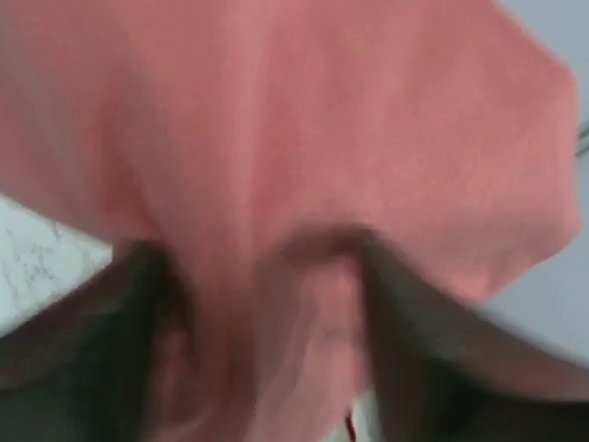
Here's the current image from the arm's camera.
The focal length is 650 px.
Question: From the jaws, how far left or right is the cloth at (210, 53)? Tell me briefly.
Answer: Around 0.4 in left.

Question: How far to go forward till I'm level with the cloth? Tell me briefly.
Answer: Around 0.7 in to go.

